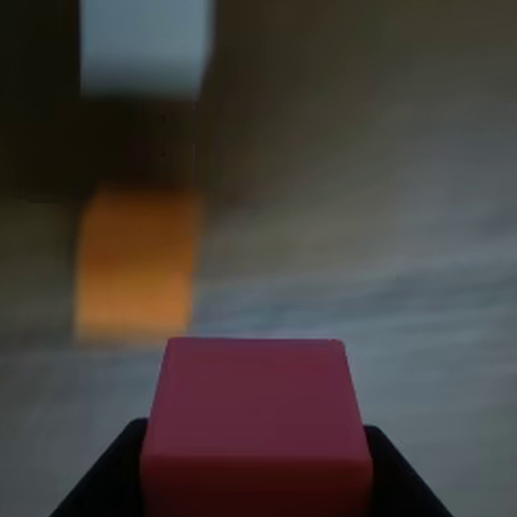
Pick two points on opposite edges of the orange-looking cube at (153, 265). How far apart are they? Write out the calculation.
Physical size ≈ 2.6 cm
Edge pixels: (78, 262), (194, 267)
Size in the image = sqrt((194 - 78)^2 + (267 - 262)^2) = 116 px
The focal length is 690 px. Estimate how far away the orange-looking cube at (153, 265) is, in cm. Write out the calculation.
Depth = focal length * physical size / size in the image = 690 * 2.6 / 116 = 15.5 cm
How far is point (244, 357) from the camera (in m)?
0.099
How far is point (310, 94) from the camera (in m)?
0.170
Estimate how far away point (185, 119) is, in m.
0.170
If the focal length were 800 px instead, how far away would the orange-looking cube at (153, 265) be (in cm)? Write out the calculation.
Depth = focal length * physical size / size in the image = 800 * 2.6 / 116 = 17.9 cm
